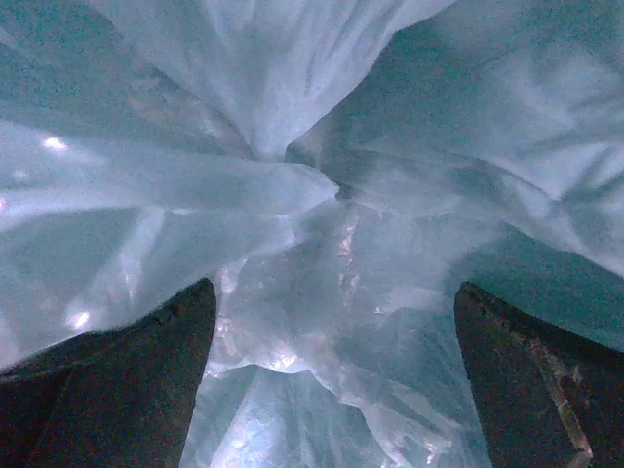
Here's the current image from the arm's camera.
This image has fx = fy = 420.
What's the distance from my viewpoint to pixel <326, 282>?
About 13.3 centimeters.
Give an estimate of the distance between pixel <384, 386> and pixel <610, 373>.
Roughly 8.4 centimeters in a straight line.
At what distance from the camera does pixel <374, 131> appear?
I'd estimate 11.3 centimeters.
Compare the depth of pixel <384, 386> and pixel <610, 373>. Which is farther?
I think pixel <384, 386>.
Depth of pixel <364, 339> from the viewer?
Maybe 13.7 centimeters.
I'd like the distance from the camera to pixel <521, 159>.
Pixel <521, 159> sits about 9.9 centimeters away.
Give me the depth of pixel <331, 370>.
Its depth is about 14.1 centimeters.
